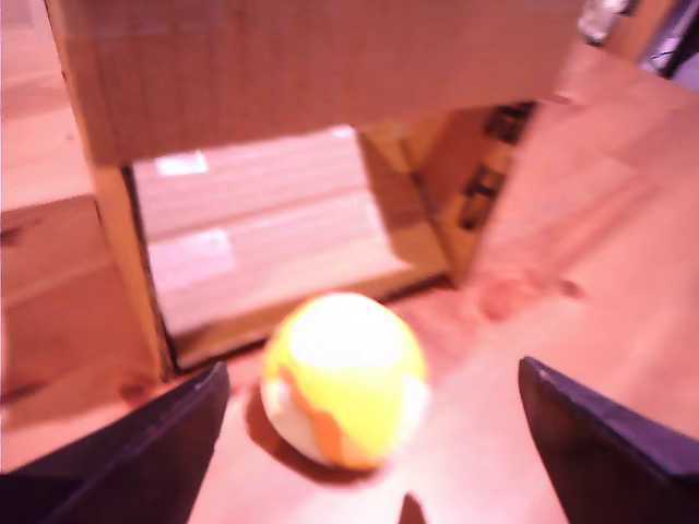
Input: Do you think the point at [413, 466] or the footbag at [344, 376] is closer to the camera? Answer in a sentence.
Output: The footbag at [344, 376] is in front.
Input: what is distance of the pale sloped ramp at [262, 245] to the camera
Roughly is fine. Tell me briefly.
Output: Roughly 20 cm from the viewpoint.
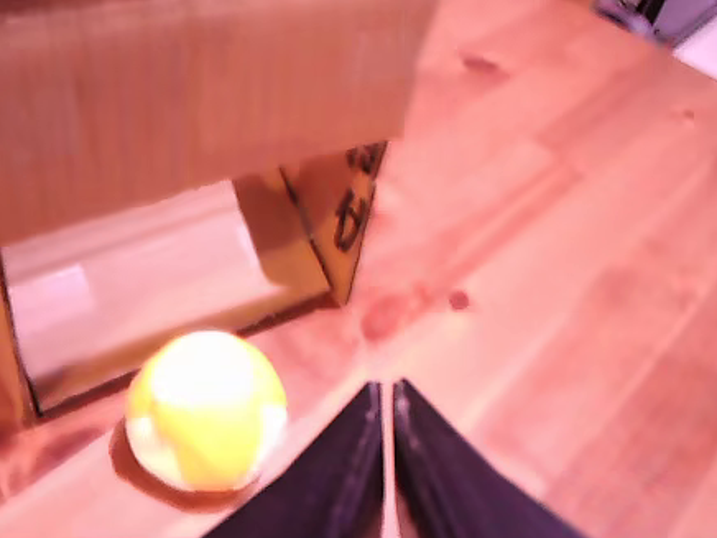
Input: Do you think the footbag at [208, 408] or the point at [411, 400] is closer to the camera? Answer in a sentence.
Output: The point at [411, 400] is in front.
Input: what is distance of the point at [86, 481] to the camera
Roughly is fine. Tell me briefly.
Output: Roughly 28 cm from the viewpoint.
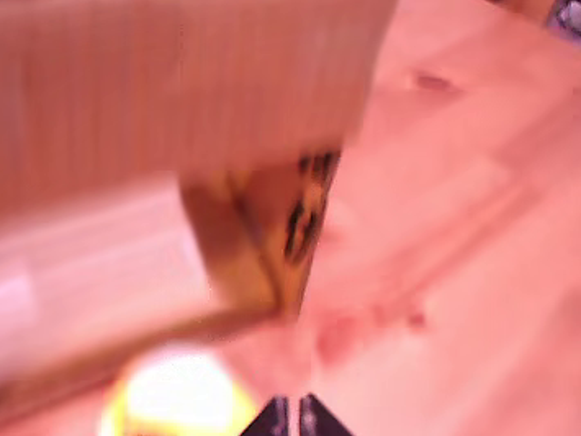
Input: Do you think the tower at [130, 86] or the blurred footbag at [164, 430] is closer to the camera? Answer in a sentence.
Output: The tower is in front.
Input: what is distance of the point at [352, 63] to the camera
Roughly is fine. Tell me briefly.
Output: Roughly 25 cm from the viewpoint.
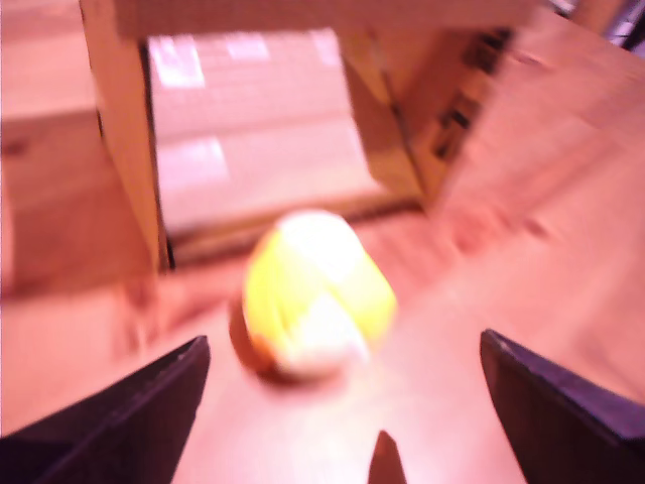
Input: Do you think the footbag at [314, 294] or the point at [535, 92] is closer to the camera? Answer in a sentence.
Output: The footbag at [314, 294] is in front.
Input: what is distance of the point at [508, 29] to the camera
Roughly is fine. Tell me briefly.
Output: Roughly 18 cm from the viewpoint.
